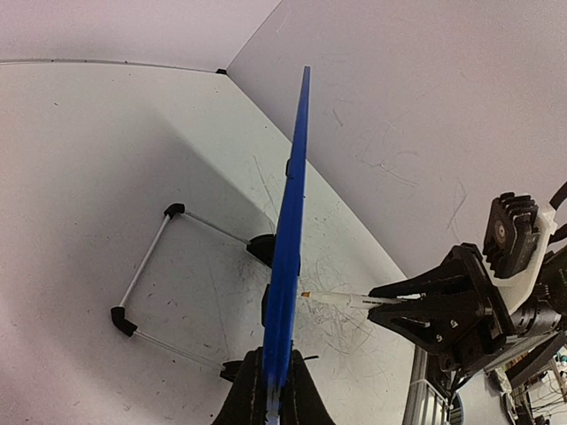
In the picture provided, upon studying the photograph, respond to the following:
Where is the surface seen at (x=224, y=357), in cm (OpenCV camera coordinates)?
(-4.6, 13.4, 24.5)

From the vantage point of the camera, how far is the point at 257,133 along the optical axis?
1.926 feet

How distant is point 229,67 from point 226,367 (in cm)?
70.5

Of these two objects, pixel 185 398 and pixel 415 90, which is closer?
pixel 185 398

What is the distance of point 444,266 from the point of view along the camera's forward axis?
0.212 meters

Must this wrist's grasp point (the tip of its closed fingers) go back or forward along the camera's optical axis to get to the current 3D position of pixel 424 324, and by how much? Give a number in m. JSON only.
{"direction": "forward", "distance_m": 0.113}

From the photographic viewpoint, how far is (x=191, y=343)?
23.4 cm

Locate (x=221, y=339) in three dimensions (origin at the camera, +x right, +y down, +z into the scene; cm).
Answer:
(-5.0, 12.1, 25.5)

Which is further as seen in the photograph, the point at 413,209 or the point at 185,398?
the point at 413,209

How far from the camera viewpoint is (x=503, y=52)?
17.21 inches

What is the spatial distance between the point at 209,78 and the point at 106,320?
0.562m

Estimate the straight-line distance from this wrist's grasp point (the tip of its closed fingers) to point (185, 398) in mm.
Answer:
159

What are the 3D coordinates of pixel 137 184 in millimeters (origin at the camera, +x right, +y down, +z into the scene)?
(-151, -24, 306)

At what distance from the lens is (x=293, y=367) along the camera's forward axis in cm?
7.8

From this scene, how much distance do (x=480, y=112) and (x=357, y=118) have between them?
0.271 meters

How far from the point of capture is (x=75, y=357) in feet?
0.534

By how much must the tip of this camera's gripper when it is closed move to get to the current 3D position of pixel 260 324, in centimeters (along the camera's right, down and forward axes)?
(-1.6, 7.0, 20.3)

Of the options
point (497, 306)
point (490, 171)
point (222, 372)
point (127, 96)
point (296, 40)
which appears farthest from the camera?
point (296, 40)

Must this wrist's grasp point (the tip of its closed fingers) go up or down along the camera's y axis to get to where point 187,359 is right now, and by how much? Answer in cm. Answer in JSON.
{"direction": "down", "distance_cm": 7.5}

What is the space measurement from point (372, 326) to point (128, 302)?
13.89 inches

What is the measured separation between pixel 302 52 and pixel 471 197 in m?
0.497

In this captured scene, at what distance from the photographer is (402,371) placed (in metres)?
0.395

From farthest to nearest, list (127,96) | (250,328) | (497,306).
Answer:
(127,96)
(250,328)
(497,306)

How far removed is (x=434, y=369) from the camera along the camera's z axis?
0.424m

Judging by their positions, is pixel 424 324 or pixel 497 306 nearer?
pixel 497 306

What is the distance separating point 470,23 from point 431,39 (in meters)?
0.098

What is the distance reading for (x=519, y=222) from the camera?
0.452 feet
